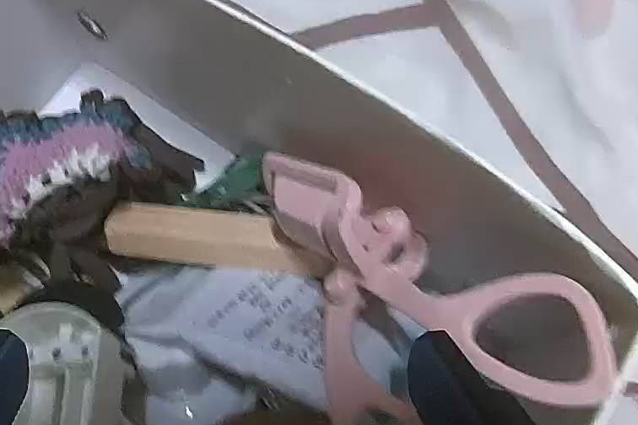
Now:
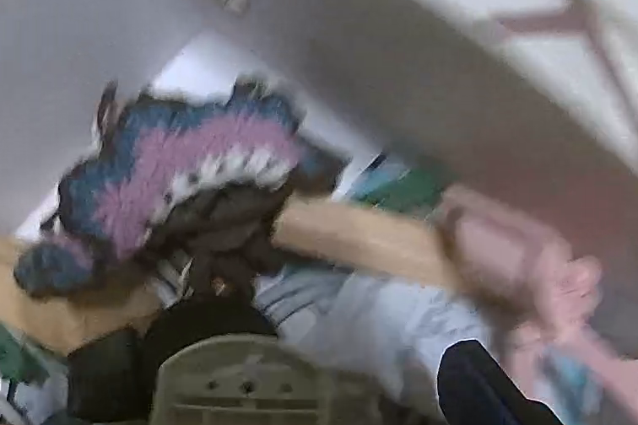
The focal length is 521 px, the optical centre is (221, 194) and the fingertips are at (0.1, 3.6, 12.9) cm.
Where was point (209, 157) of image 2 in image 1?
[58, 160]
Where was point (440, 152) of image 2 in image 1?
[283, 143]
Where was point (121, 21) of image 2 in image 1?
[5, 53]
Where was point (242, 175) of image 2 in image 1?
[83, 172]
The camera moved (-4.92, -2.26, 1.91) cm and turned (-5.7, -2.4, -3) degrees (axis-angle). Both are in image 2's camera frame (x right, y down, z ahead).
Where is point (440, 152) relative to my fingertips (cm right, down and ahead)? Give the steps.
Same point in image 1: (283, 143)
Lens distortion: too large to triangulate
Depth ≈ 15.6 cm
Right of the camera ≈ 7.0 cm
Down from the camera ≈ -1.4 cm
Offset = (right, down, depth) − fingertips = (7.0, -1.4, 15.6) − (0.1, 3.6, 12.9) = (6.9, -5.0, 2.7) cm
Is that point where the fingertips would close? no
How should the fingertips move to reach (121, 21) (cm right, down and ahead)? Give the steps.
Same point in image 1: (5, 53)
Lens distortion: too large to triangulate
Depth ≈ 20.5 cm
Right of the camera ≈ -4.2 cm
Down from the camera ≈ -7.2 cm
Offset = (right, down, depth) − fingertips = (-4.2, -7.2, 20.5) − (0.1, 3.6, 12.9) = (-4.3, -10.8, 7.6) cm
Is that point where the fingertips would close? no
